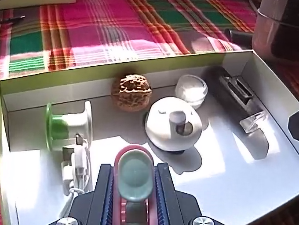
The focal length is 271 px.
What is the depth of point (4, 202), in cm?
12.8
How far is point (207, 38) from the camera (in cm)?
32.0
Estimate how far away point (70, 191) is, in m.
0.162
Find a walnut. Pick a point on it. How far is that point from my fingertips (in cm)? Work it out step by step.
Where the fingertips would meet: at (132, 173), depth ≈ 13.1 cm
Walnut: at (131, 92), depth ≈ 20.5 cm
Forward = object depth − fingertip depth = 20.5 − 13.1 = 7.4 cm
Right of the fingertips ≈ 0.0 cm
Down from the fingertips ≈ -4.2 cm
Total distance = √(forward² + right² + down²) = √(7.4² + 0.0² + (-4.2)²) = 8.5 cm
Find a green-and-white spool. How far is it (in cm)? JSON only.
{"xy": [67, 126], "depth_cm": 17.3}
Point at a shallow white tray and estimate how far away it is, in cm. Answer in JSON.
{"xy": [265, 186], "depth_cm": 18.8}
